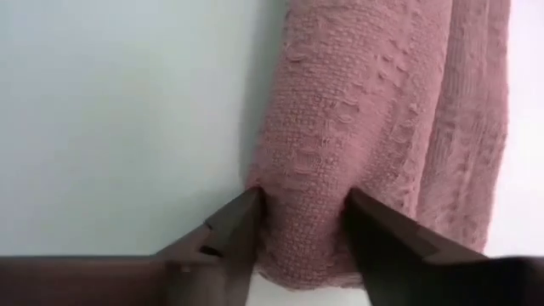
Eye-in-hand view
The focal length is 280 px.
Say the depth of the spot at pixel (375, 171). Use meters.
The spot at pixel (375, 171) sits 0.108 meters from the camera.
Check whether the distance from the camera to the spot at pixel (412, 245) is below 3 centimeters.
no
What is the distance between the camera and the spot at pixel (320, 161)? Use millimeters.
The spot at pixel (320, 161) is at a depth of 97 millimeters.
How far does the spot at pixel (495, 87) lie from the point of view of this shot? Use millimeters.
Seen from the camera, the spot at pixel (495, 87) lies at a depth of 132 millimeters.
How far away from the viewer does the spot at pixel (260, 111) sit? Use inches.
Along the camera's viewing axis, the spot at pixel (260, 111) is 4.6 inches out.
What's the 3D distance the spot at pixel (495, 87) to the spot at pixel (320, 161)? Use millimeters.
The estimated distance from the spot at pixel (320, 161) to the spot at pixel (495, 87) is 103 millimeters.
